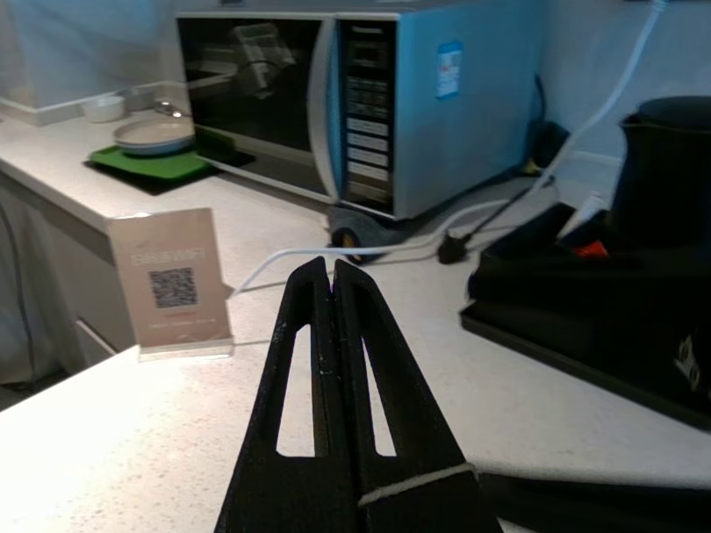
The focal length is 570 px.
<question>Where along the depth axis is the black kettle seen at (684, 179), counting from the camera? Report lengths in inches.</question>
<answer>22.2in</answer>
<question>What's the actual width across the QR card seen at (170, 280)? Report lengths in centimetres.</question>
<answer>10.1cm</answer>
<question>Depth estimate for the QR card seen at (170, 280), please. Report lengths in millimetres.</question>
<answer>575mm</answer>
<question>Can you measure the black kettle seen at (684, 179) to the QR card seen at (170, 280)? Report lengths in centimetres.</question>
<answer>52.3cm</answer>
